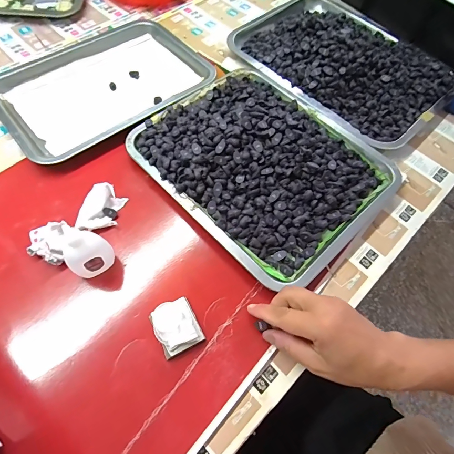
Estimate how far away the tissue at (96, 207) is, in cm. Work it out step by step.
Opposite edges: (110, 183), (88, 230)
Actual size ≈ 6.3 cm
Size in pixels = √((110 − 88)² + (230 − 183)²) = 52 px
Focal length ≈ 310 px
Depth = focal length × actual size / size in pixels = 310 × 6.3 / 52 = 37.6 cm
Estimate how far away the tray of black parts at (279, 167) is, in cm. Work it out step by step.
Opposite edges: (152, 115), (318, 275)
Actual size ≈ 30.9 cm
Size in pixels = √((318 − 152)² + (275 − 115)²) = 231 px
Depth = focal length × actual size / size in pixels = 310 × 30.9 / 231 = 41.5 cm
